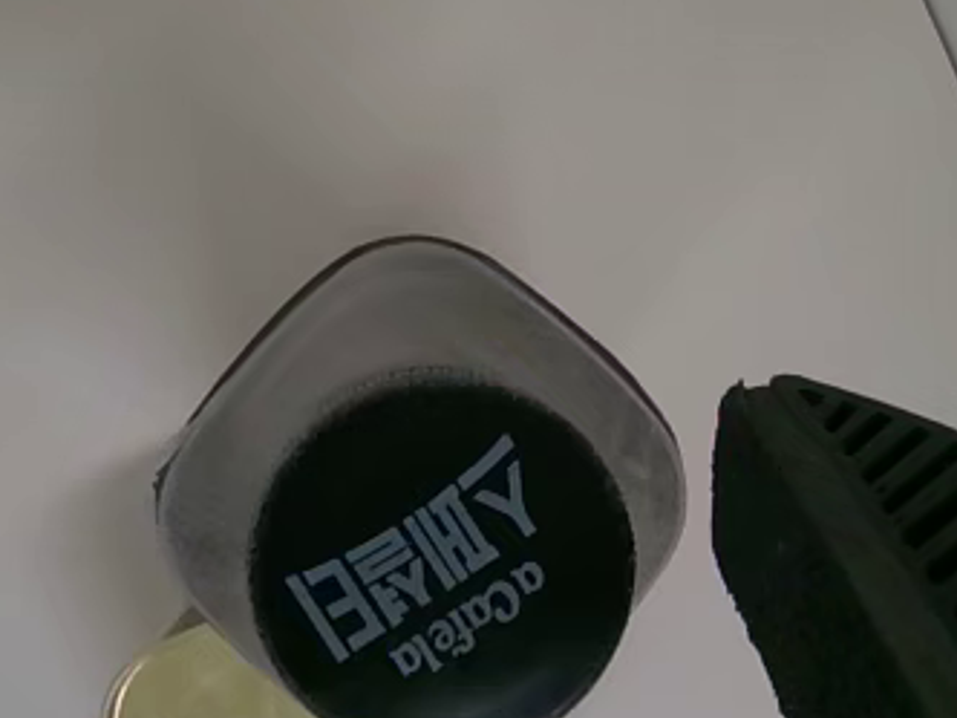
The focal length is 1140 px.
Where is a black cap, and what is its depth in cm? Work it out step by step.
Position in the image: (445, 540)
Endpoints: (272, 485), (610, 654)
Size in the image = √((610 - 272)² + (654 - 485)²) = 378 px
Real size ≈ 3.7 cm
Depth = focal length · real size / size in the image = 1140 · 3.7 / 378 = 11.2 cm
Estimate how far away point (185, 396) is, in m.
0.275
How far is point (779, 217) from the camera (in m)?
0.279
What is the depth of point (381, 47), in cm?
27.7
